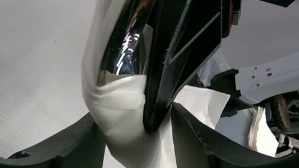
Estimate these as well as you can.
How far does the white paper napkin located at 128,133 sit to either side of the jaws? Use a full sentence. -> For the fingers to line up with the white paper napkin located at 128,133, the hand should shift 6 millimeters to the left.
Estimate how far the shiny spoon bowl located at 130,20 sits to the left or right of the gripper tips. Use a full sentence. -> Centering the tool tip on the shiny spoon bowl located at 130,20 calls for a sideways translation of 4 millimeters to the left.
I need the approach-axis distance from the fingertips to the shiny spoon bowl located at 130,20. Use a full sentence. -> The approach depth from the fingertips to the shiny spoon bowl located at 130,20 is about 14 millimeters.
